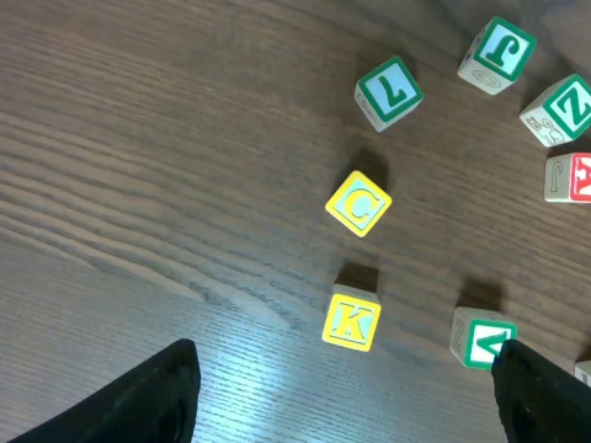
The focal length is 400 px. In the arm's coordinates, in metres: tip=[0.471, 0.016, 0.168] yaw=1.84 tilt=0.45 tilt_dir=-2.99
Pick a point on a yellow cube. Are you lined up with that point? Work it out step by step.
Yellow cube: at (358, 203)
Going straight down, the gripper lands at: (328, 269)
Gap right in the picture ≈ 0.017 m
Gap up in the picture ≈ 0.043 m
Picture right, in the arm's axes = (cos(yaw), sin(yaw)) = (cos(1.84), sin(1.84)) = (-0.266, 0.964)
Picture up, in the arm's axes = (-sin(yaw), cos(yaw)) = (-0.964, -0.266)
Move = gap right × picture right + gap up × picture up = 0.017 × (-0.266, 0.964) + 0.043 × (-0.964, -0.266) = (-0.046, 0.005) m
New position = tip + move = (0.471, 0.016) + (-0.046, 0.005) = (0.425, 0.021) m
Distance to move = √((-0.046)² + 0.005²) = 0.046 m
Lined up (within 0.02 m)? 0.046 ≥ 0.02, so no
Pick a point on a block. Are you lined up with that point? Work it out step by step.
Block: at (504, 44)
Going straight down, the gripper lands at: (328, 269)
Gap right in the picture ≈ 0.103 m
Gap up in the picture ≈ 0.139 m
Picture right, in the arm's axes = (cos(yaw), sin(yaw)) = (cos(1.84), sin(1.84)) = (-0.266, 0.964)
Picture up, in the arm's axes = (-sin(yaw), cos(yaw)) = (-0.964, -0.266)
Move = gap right × picture right + gap up × picture up = 0.103 × (-0.266, 0.964) + 0.139 × (-0.964, -0.266) = (-0.161, 0.062) m
New position = tip + move = (0.471, 0.016) + (-0.161, 0.062) = (0.310, 0.078) m
Distance to move = √((-0.161)² + 0.062²) = 0.173 m
Lined up (within 0.02 m)? 0.173 ≥ 0.02, so no
